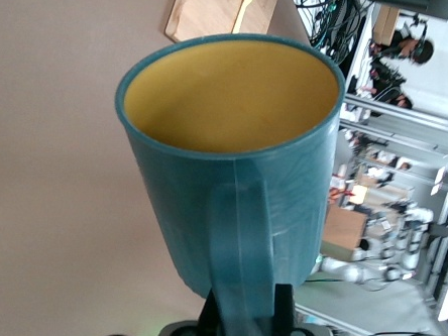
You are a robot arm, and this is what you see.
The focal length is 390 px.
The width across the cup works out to 6.5 centimetres.
